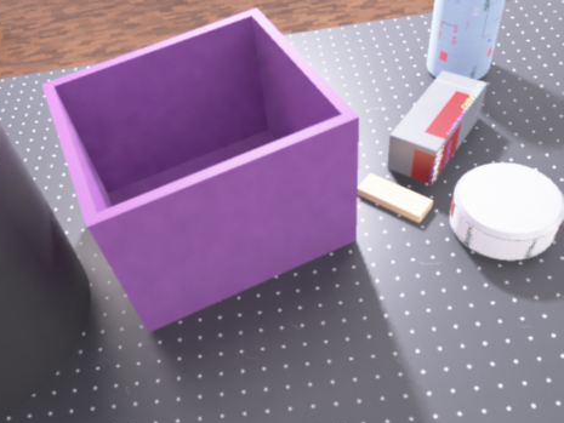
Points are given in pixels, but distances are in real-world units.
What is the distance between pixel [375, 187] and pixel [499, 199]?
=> 10.7 centimetres
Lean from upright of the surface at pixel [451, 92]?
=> 90°
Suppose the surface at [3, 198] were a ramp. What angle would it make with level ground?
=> 90°
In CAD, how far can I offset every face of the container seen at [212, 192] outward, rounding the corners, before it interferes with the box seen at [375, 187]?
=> 2.8 centimetres
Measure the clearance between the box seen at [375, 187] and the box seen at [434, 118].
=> 2.2 centimetres
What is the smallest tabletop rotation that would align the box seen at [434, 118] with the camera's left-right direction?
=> 55°
